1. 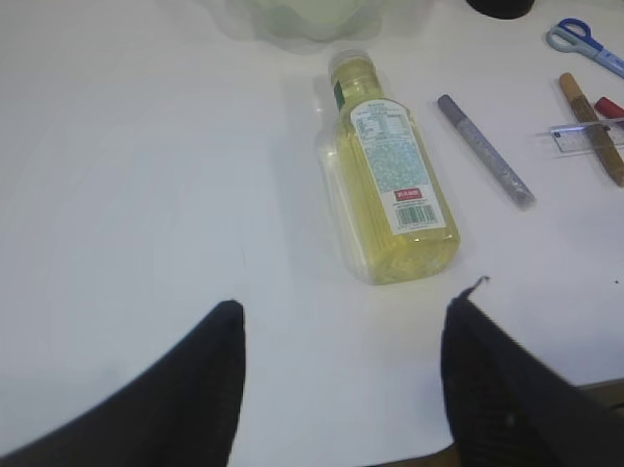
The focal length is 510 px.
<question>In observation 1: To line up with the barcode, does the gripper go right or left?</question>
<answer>Right.</answer>
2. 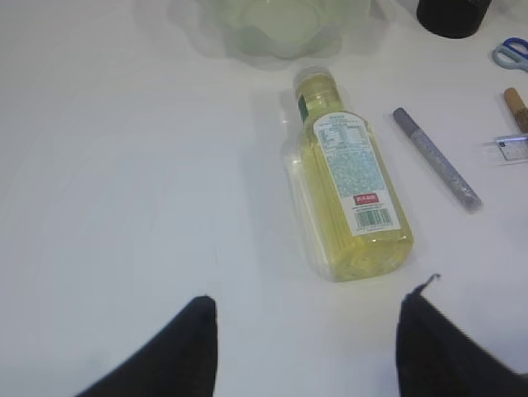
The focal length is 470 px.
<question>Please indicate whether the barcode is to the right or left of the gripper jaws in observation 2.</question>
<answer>Right.</answer>
